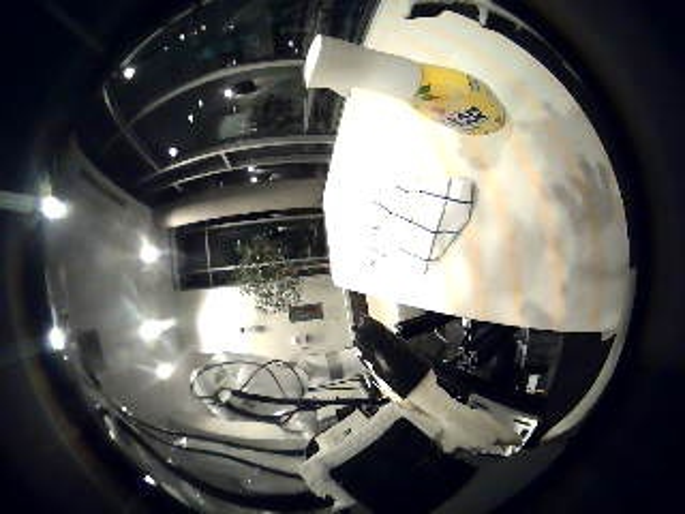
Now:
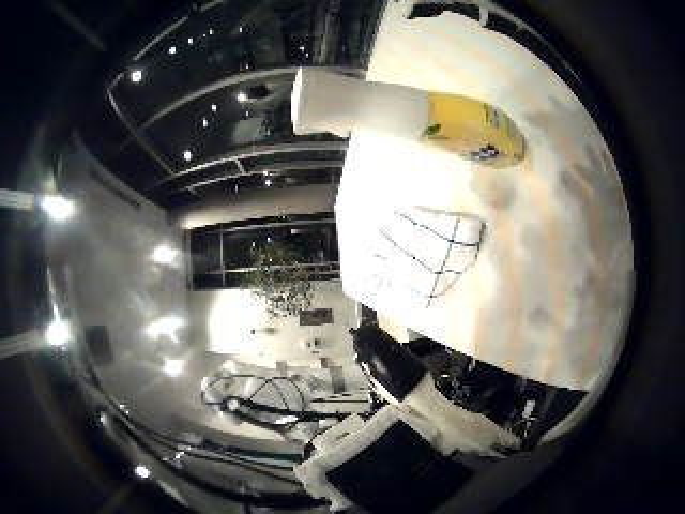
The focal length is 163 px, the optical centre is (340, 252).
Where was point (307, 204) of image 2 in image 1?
[293, 200]
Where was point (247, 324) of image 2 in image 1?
[236, 322]
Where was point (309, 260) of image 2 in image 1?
[296, 256]
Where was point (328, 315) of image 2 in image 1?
[318, 310]
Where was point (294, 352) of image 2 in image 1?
[285, 349]
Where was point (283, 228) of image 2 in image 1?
[270, 224]
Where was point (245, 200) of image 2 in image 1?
[230, 196]
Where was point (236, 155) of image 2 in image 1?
[223, 149]
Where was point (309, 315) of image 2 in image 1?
[298, 311]
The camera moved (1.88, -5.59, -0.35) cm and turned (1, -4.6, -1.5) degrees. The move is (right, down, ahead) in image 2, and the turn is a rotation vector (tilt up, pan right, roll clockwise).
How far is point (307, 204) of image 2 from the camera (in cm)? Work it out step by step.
Same point in image 1: (293, 200)
Lens distortion: small
With the camera's turn undone = (293, 200) rotated by (-1, 4.6, 1.5) degrees = (308, 203)
Shift in x = 308 − 307 = 1 px, too small to triangulate
Estimated depth ≈ 294.0 cm
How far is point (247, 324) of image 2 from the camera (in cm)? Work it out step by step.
Same point in image 1: (236, 322)
Lens distortion: too large to triangulate
Estimated depth ≈ 287.9 cm
